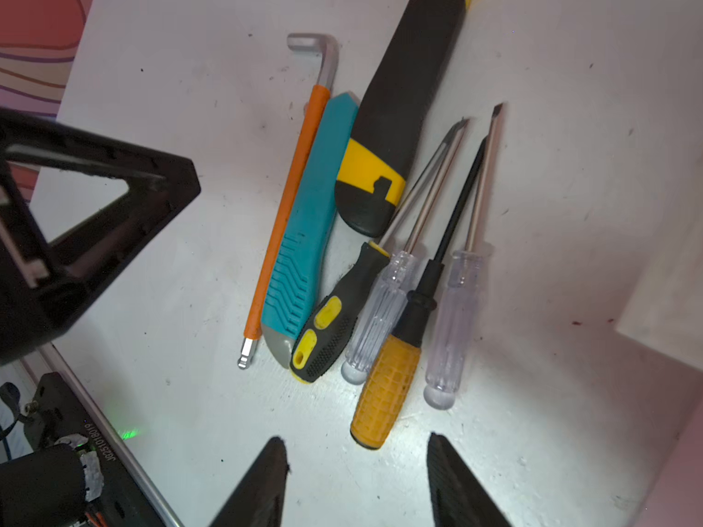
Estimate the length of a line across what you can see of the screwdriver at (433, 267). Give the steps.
True size: about 16.0 cm
Endpoints: (363, 446), (485, 139)
Size in pixels = sqrt((485 - 363)^2 + (446 - 139)^2) = 330 px
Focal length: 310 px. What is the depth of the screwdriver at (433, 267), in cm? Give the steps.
Distance from the camera = focal length * true size / size in pixels = 310 * 16.0 / 330 = 15.0 cm
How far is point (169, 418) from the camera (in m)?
0.245
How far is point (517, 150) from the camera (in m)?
0.156
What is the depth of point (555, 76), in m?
0.151
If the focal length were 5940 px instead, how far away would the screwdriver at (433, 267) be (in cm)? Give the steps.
Distance from the camera = focal length * true size / size in pixels = 5940 * 16.0 / 330 = 288.0 cm
